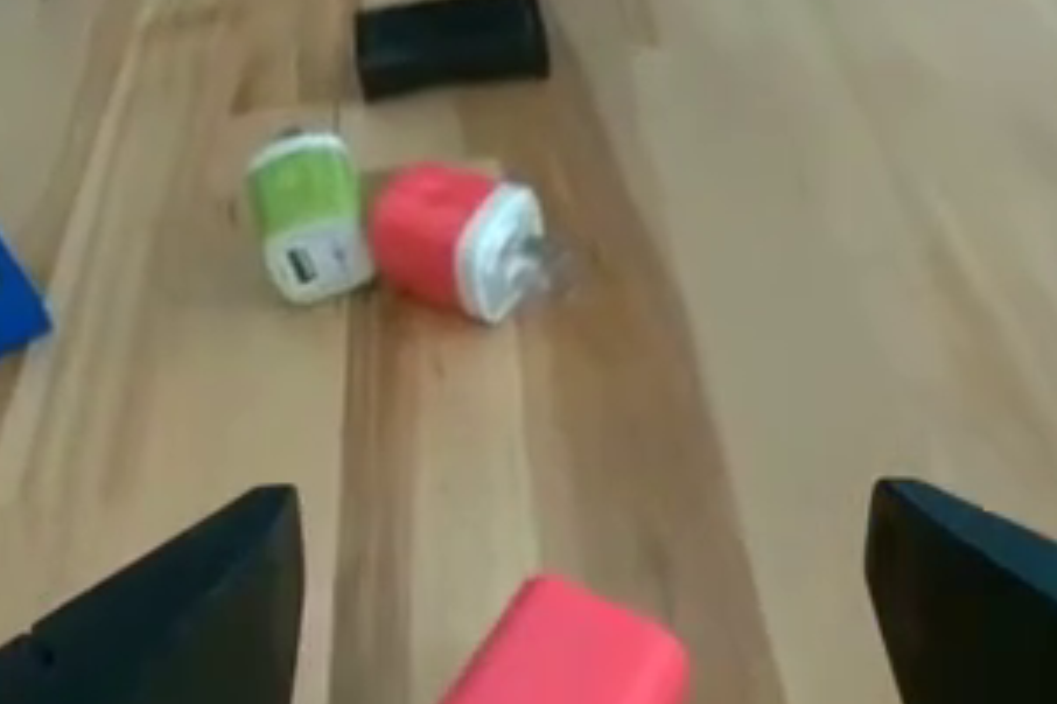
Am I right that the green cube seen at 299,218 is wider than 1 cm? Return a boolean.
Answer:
true
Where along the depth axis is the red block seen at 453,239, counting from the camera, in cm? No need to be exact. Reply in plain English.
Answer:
I'd estimate 27 cm.
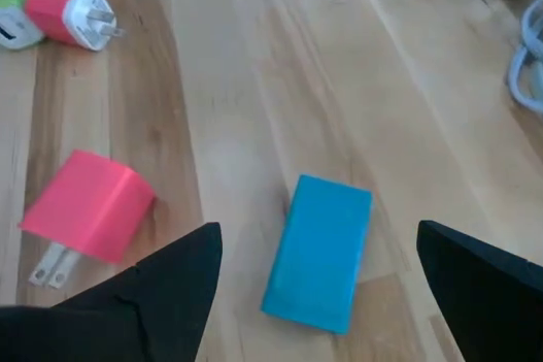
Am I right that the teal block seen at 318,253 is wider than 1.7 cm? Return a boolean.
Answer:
true
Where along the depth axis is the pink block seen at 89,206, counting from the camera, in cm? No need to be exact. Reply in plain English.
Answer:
I'd estimate 13 cm.
